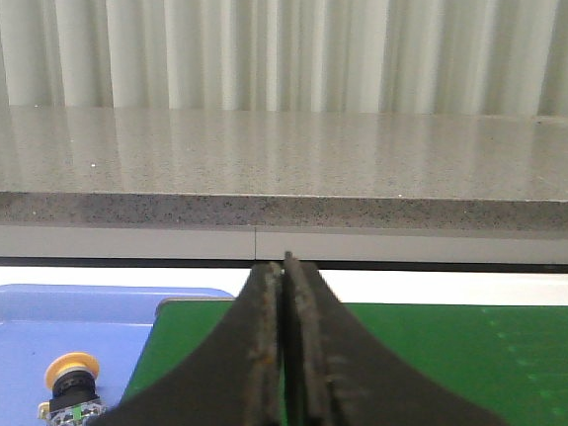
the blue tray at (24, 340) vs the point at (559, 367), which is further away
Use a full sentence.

When the blue tray at (24, 340) and the point at (559, 367) are compared by camera distance, the farther is the blue tray at (24, 340).

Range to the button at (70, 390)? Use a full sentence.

The distance from the camera to the button at (70, 390) comes out to 13.9 inches.

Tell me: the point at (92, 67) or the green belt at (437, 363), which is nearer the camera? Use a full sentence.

Depth-wise, of the point at (92, 67) and the green belt at (437, 363), the nearer is the green belt at (437, 363).

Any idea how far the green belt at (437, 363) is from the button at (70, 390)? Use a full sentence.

As the crow flies, the green belt at (437, 363) to the button at (70, 390) is 10.1 inches.

